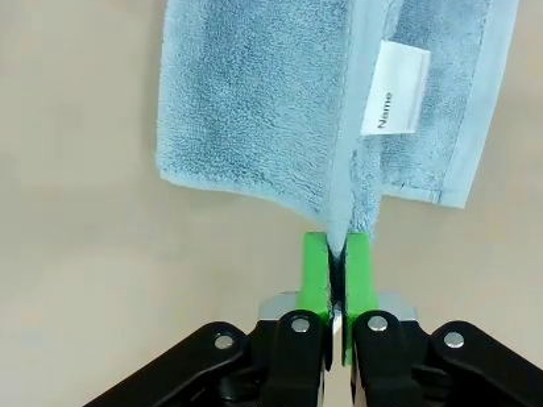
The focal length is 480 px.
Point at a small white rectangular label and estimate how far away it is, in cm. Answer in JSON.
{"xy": [394, 86], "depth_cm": 23.2}
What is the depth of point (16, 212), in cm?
24.4
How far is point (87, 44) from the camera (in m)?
0.222
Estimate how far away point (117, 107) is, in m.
0.233
